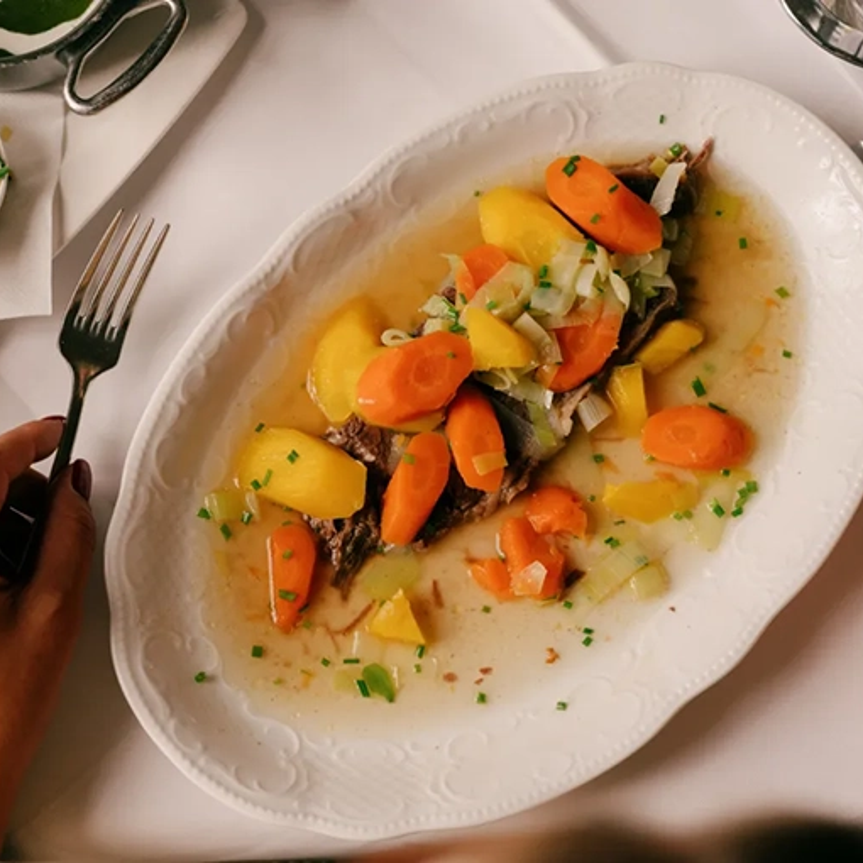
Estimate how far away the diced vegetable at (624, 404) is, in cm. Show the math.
Endpoints: (623, 365), (632, 436)
True span ~ 3.0 cm
Span in pixels = sqrt((632 - 623)**2 + (436 - 365)**2) = 72 px
Focal length ~ 1260 px
Depth = focal length * true span / span in pixels = 1260 * 3.0 / 72 = 52.5 cm
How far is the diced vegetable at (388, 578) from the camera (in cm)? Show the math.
Endpoints: (356, 589), (419, 558)
True span ~ 3.0 cm
Span in pixels = sqrt((419 - 356)**2 + (589 - 558)**2) = 70 px
Depth = focal length * true span / span in pixels = 1260 * 3.0 / 70 = 54.0 cm
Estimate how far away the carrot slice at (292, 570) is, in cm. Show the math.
Endpoints: (290, 522), (290, 631)
True span ~ 4.5 cm
Span in pixels = 631 - 522 = 109 px
Depth = focal length * true span / span in pixels = 1260 * 4.5 / 109 = 52.0 cm
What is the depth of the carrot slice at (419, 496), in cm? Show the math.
Endpoints: (441, 434), (387, 544)
True span ~ 5.1 cm
Span in pixels = sqrt((441 - 387)**2 + (544 - 434)**2) = 123 px
Depth = focal length * true span / span in pixels = 1260 * 5.1 / 123 = 52.2 cm
